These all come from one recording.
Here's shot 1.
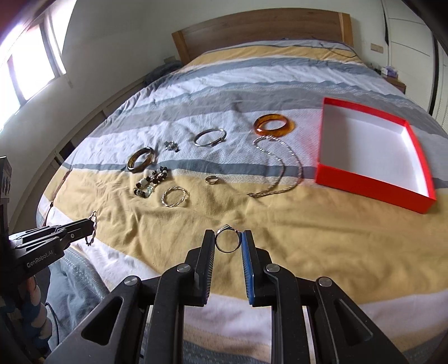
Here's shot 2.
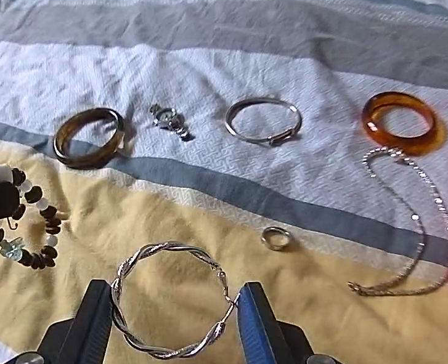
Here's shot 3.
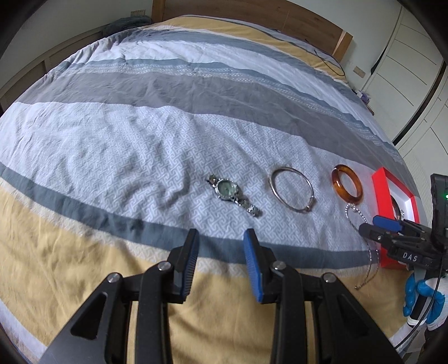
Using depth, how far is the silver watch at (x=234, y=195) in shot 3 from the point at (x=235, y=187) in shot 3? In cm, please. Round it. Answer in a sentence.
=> distance from the silver watch at (x=234, y=195) in shot 3 to the point at (x=235, y=187) in shot 3 is roughly 1 cm
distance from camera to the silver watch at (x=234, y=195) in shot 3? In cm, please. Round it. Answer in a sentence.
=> The image puts the silver watch at (x=234, y=195) in shot 3 at a depth of 18 cm.
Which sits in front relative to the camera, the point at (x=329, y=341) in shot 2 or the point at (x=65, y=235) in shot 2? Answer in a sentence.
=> Checking the point at (x=329, y=341) in shot 2 against the point at (x=65, y=235) in shot 2, the one with less depth is the point at (x=329, y=341) in shot 2.
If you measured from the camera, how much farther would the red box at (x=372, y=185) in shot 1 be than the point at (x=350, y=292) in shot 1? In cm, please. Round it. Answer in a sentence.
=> Along the optical axis, the red box at (x=372, y=185) in shot 1 is offset behind the point at (x=350, y=292) in shot 1 by 4 cm.
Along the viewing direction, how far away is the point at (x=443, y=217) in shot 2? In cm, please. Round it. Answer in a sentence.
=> By my estimate, the point at (x=443, y=217) in shot 2 is 25 cm from the camera.
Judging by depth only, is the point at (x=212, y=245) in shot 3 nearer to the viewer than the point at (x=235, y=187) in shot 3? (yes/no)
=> yes
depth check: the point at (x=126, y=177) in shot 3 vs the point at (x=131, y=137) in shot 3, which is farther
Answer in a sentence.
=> Between the point at (x=126, y=177) in shot 3 and the point at (x=131, y=137) in shot 3, the more distant from the lens is the point at (x=131, y=137) in shot 3.
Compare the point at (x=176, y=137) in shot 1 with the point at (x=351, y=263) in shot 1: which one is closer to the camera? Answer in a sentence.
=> Weighing the point at (x=176, y=137) in shot 1 against the point at (x=351, y=263) in shot 1 for camera distance, the nearer is the point at (x=351, y=263) in shot 1.
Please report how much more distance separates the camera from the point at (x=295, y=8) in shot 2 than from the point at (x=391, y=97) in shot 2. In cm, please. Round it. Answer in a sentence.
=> The additional distance from the camera to the point at (x=295, y=8) in shot 2, beyond the point at (x=391, y=97) in shot 2, is 14 cm.
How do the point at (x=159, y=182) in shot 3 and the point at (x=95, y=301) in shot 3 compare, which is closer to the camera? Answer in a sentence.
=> Between the point at (x=159, y=182) in shot 3 and the point at (x=95, y=301) in shot 3, the one that comes first in depth is the point at (x=95, y=301) in shot 3.
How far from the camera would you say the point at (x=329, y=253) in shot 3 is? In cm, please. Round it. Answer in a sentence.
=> The image puts the point at (x=329, y=253) in shot 3 at a depth of 17 cm.
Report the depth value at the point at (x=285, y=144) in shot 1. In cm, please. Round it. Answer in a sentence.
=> The estimated depth of the point at (x=285, y=144) in shot 1 from the camera is 28 cm.
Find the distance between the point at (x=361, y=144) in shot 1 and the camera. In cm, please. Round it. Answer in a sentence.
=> The point at (x=361, y=144) in shot 1 lies at roughly 23 cm from the camera.
